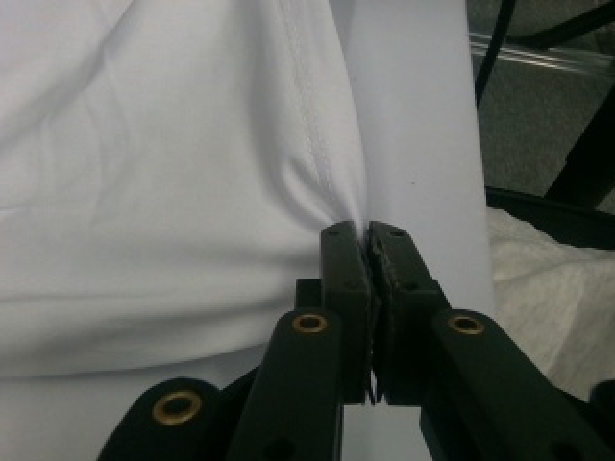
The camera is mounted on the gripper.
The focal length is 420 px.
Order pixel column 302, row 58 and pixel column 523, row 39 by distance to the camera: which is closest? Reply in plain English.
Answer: Pixel column 302, row 58 is the nearer one.
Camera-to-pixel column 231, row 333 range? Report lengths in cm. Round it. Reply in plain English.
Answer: The depth is 11 centimetres.
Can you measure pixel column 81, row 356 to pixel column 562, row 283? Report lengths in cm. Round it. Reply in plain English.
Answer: Approximately 22 centimetres.
